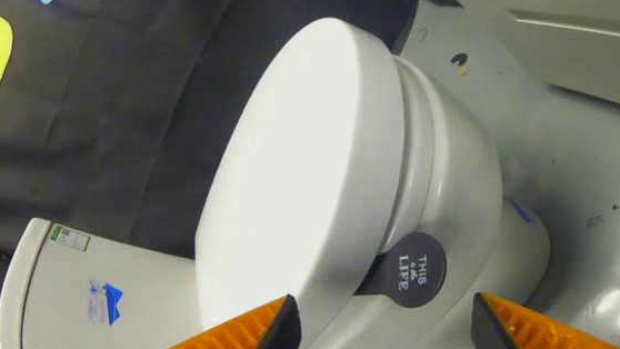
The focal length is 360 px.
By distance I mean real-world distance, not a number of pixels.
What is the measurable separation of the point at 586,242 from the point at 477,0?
48.0cm

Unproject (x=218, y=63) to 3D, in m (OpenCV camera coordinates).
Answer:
(-0.297, -0.377, 1.035)

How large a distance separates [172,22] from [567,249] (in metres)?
1.173

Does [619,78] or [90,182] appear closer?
[619,78]

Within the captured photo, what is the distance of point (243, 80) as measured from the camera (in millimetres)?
1086

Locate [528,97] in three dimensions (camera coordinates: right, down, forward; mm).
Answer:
(470, -190, 658)

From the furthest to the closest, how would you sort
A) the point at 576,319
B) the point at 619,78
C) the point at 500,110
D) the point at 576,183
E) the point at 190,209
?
the point at 190,209
the point at 500,110
the point at 576,183
the point at 576,319
the point at 619,78

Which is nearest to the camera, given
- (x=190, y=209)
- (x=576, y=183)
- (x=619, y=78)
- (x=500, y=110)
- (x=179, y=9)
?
(x=619, y=78)

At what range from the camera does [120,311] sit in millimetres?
411

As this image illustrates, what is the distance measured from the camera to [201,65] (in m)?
1.017

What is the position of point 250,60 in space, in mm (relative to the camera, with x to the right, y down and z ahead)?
(-200, -400, 1067)

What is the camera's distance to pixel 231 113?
3.662 ft

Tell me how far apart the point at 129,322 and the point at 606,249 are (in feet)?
2.390

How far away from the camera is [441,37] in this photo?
100.0 cm

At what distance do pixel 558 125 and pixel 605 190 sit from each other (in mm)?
193

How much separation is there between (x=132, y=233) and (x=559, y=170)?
49.44 inches

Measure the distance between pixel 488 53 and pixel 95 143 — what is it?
3.911 ft

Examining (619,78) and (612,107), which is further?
(612,107)

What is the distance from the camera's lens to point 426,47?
104.9 centimetres

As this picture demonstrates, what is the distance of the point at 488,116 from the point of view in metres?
0.742

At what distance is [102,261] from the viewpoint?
0.479 metres

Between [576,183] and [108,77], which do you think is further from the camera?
[108,77]

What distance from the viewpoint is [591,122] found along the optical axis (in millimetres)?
510
